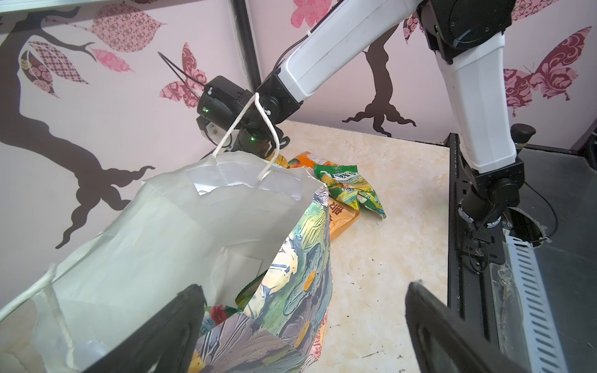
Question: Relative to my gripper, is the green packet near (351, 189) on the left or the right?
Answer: Confirmed: right.

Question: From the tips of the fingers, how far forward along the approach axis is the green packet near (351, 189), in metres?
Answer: 0.319 m in the pointing direction.

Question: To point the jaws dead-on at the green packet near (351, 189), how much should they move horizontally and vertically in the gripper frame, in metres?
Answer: Shift 0.109 m right and 0.130 m down.

